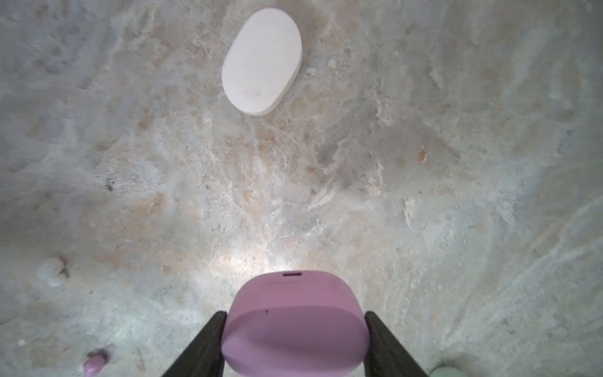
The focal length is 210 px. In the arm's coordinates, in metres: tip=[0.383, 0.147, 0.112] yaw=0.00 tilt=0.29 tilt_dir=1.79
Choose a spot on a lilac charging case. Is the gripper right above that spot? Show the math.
Lilac charging case: at (295, 322)
Where the gripper would land: (293, 320)
Gap right in the picture ~ 0.001 m
Gap up in the picture ~ 0.013 m
Picture right, in the arm's axes = (cos(yaw), sin(yaw)) = (cos(0.00), sin(0.00)) = (1.000, 0.000)
Picture up, in the arm's axes = (-sin(yaw), cos(yaw)) = (0.000, 1.000)
Move = gap right * picture right + gap up * picture up = 0.001 * (1.000, 0.000) + 0.013 * (0.000, 1.000) = (0.001, 0.013) m
Goal = tip + move = (0.383, 0.147) + (0.001, 0.013) = (0.384, 0.160) m
Distance to move = sqrt(0.001**2 + 0.013**2) = 0.013 m
Lined up (within 0.02 m)? 0.013 < 0.02, so yes
